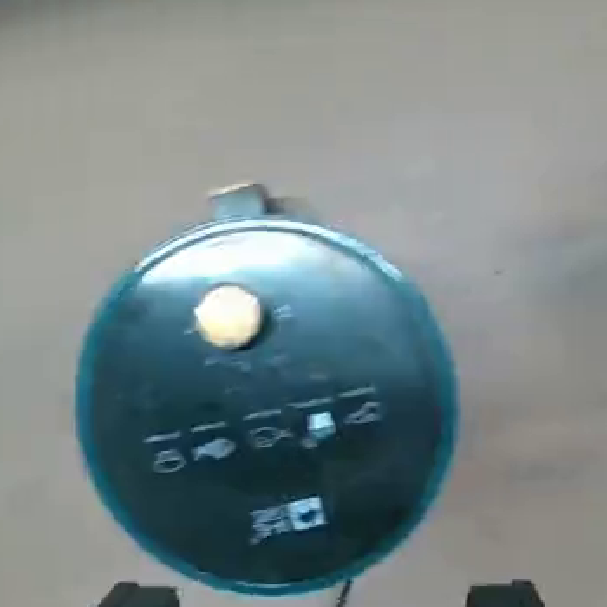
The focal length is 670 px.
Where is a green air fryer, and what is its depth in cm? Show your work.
Position in the image: (262, 401)
Edge pixels: (123, 277), (410, 532)
Size in the image = sqrt((410 - 123)**2 + (532 - 277)**2) = 384 px
Real size ~ 20.9 cm
Distance from the camera = focal length * real size / size in the image = 670 * 20.9 / 384 = 36.5 cm
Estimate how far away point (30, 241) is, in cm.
61.2
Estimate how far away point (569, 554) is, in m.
0.637
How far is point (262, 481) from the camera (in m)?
0.368
